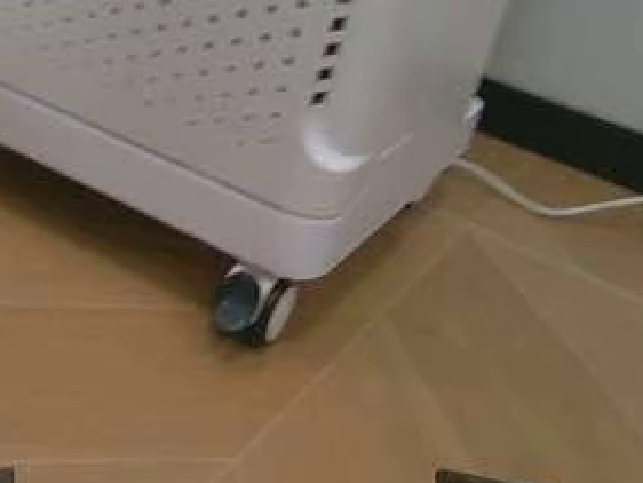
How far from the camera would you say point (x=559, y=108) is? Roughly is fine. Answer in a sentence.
The camera is 109 cm from point (x=559, y=108).
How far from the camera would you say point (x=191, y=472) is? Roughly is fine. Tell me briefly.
49 cm from the camera.
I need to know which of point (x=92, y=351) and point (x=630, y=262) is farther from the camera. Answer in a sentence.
Point (x=630, y=262) is further.
